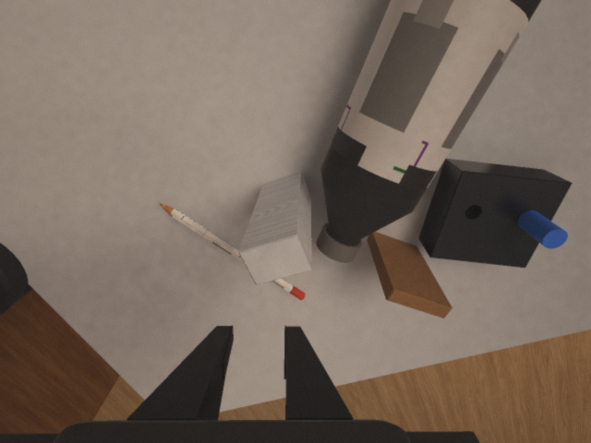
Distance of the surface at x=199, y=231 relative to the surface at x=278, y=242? 0.124 meters
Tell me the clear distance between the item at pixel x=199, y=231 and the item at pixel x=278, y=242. 0.050 meters
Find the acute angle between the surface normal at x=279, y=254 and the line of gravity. 0°
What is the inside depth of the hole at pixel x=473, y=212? 0.008 meters
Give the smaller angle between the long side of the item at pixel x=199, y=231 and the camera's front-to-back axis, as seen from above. 56°
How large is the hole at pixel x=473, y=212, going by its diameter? 0.011 meters
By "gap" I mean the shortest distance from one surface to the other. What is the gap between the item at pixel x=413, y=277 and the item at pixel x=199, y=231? 0.076 meters
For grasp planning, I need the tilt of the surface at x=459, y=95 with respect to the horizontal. 18°
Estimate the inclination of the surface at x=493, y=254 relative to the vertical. 90°
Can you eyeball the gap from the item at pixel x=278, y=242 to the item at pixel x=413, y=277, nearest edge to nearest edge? 0.058 meters
